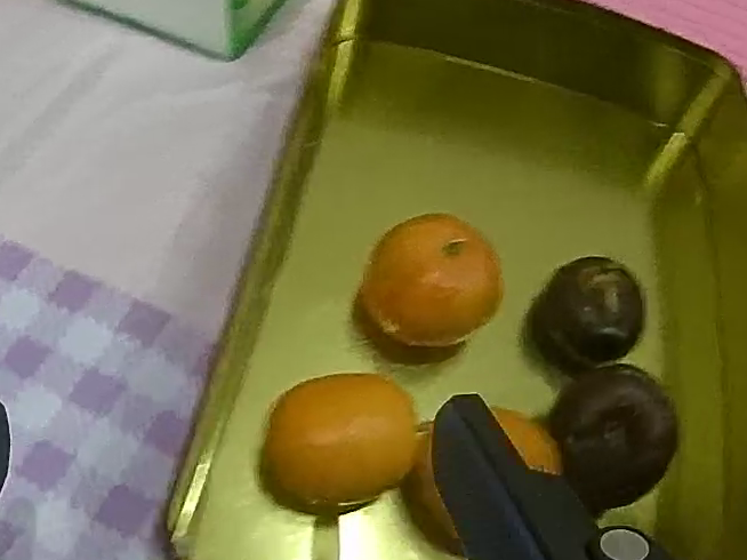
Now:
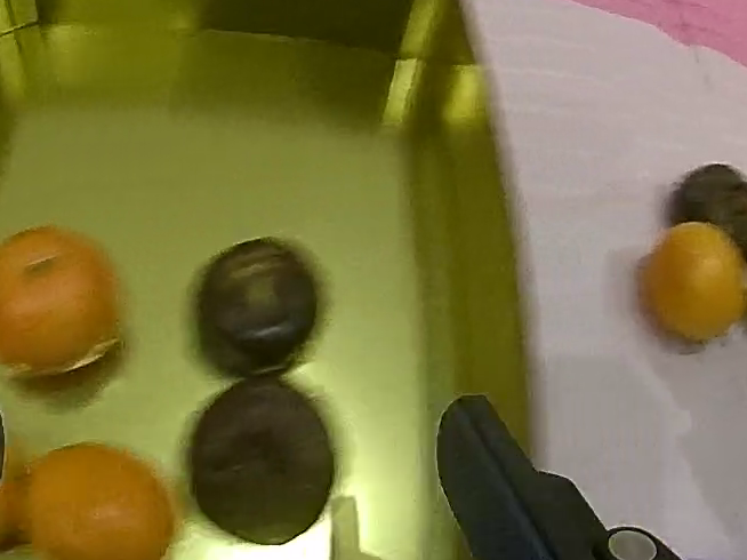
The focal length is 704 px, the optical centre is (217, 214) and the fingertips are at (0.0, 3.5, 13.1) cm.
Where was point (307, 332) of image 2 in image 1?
[635, 338]
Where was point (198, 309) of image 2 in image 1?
[531, 310]
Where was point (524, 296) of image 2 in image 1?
out of view
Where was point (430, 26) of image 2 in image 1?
[709, 107]
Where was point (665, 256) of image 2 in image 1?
out of view
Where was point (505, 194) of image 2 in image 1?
out of view
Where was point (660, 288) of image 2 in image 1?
out of view
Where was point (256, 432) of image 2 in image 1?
[623, 407]
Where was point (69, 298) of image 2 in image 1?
[477, 279]
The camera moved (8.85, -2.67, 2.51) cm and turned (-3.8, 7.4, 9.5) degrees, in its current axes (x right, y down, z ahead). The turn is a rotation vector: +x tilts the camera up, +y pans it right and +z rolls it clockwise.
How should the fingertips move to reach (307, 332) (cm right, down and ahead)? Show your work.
Match in image 1: (635, 338)
Lens distortion: too large to triangulate
Depth by eye ≈ 19.1 cm
Right of the camera = (x - centre x) × depth / focal length = (307 - 217) × 19.1 / 704 = 2.4 cm
Down from the camera = (y - centre y) × depth / focal length = (332 - 214) × 19.1 / 704 = 3.2 cm
From the fingertips = (right, down, depth) - fingertips = (2.4, 3.2, 19.1) - (0.0, 3.5, 13.1) = (2.4, -0.3, 6.0) cm
Between the fingers? no
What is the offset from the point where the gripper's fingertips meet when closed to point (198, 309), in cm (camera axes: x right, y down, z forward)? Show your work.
Match in image 1: (531, 310)
Lens distortion: too large to triangulate
Depth by eye ≈ 19.5 cm
Right of the camera = (x - centre x) × depth / focal length = (198 - 217) × 19.5 / 704 = -0.5 cm
Down from the camera = (y - centre y) × depth / focal length = (309 - 214) × 19.5 / 704 = 2.6 cm
From the fingertips = (right, down, depth) - fingertips = (-0.5, 2.6, 19.5) - (0.0, 3.5, 13.1) = (-0.5, -0.9, 6.4) cm
Between the fingers? no
